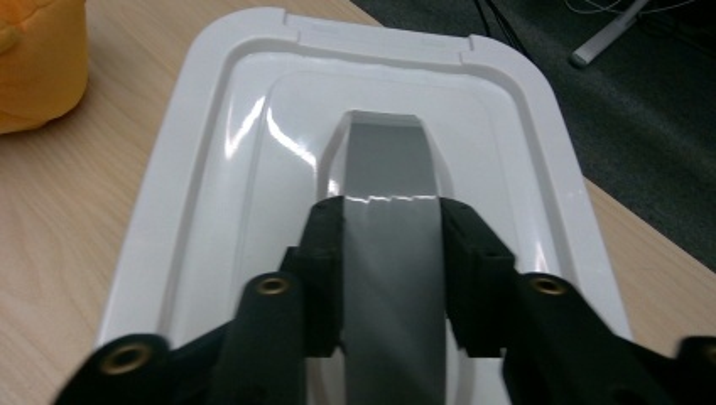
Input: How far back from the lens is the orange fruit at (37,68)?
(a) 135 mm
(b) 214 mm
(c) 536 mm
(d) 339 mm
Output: b
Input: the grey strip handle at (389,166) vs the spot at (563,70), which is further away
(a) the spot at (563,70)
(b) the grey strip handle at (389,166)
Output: a
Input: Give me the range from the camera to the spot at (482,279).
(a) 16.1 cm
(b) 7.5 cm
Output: b
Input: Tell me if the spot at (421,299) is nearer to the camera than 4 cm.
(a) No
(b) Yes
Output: a
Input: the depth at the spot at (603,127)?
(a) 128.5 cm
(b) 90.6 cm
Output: a
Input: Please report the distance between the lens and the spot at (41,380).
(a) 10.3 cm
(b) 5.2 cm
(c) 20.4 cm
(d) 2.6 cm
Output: c
